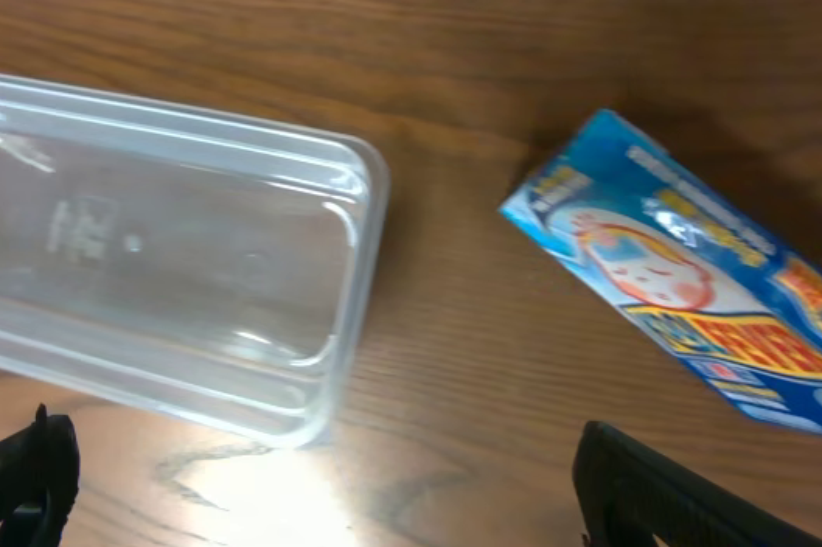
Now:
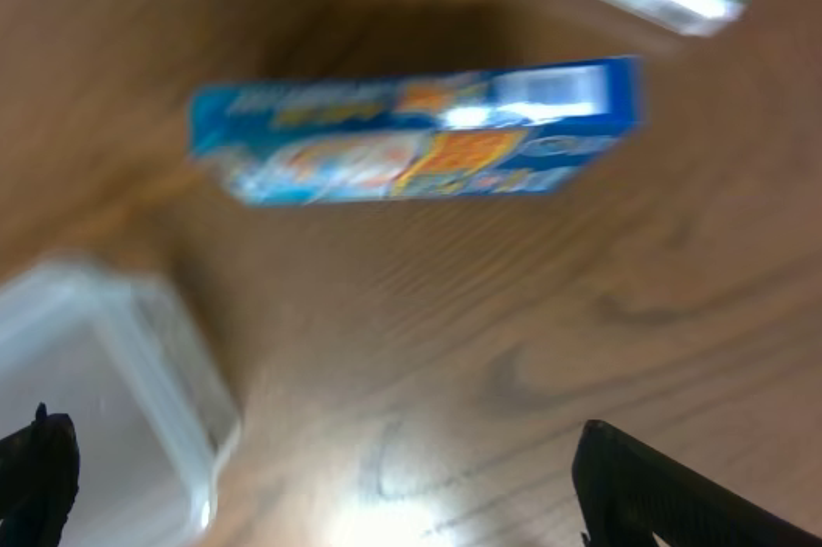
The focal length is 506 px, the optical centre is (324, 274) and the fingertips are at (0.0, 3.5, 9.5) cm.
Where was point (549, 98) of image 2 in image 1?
out of view
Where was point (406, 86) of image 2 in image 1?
[794, 262]
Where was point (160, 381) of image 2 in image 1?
[355, 300]
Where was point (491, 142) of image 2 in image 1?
[796, 362]
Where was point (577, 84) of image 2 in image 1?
out of view
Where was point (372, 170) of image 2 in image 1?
[647, 285]
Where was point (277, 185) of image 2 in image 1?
[549, 224]
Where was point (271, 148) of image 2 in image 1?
[598, 202]
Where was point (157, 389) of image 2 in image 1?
[349, 304]
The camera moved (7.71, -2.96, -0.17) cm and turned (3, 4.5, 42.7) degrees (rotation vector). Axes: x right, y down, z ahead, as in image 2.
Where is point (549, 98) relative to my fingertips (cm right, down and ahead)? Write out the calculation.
Match in image 1: out of view, so can't triangulate
Depth ≈ 18.5 cm
Right of the camera = (x − centre x) × depth ÷ focal length = (549 − 324) × 18.5 ÷ 506 = 8.2 cm
Down from the camera = (y − centre y) × depth ÷ focal length = (98 − 274) × 18.5 ÷ 506 = -6.4 cm
Offset = (right, down, depth) − fingertips = (8.2, -6.4, 18.5) − (0.0, 3.5, 9.5) = (8.2, -9.9, 9.0) cm
Is that point where the fingertips would close? no
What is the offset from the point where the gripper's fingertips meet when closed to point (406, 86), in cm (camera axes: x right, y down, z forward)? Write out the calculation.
Match in image 1: (794, 262)
Lens distortion: small
Without the rotation = (794, 262) rotated by (-3, -4.5, -42.7) degrees = (610, 7)
Shift in x = 610 − 406 = 204 px
Pixels from centre = 610 − 324 = 286 px
Depth = (focal length × move right − pixels from centre × move ahead) ÷ shift = (506 × 7.71 − 286 × (-0.17)) ÷ 204 = (3901.26 − (-48.62)) ÷ 204 = 3949.88 ÷ 204 = 19.4 cm
Right of the camera = (x − centre x) × depth ÷ focal length = (406 − 324) × 19.4 ÷ 506 = 3.1 cm
Down from the camera = (y − centre y) × depth ÷ focal length = (86 − 274) × 19.4 ÷ 506 = -7.2 cm
Offset = (right, down, depth) − fingertips = (3.1, -7.2, 19.4) − (0.0, 3.5, 9.5) = (3.1, -10.7, 9.9) cm
Is that point where the fingertips would close? no
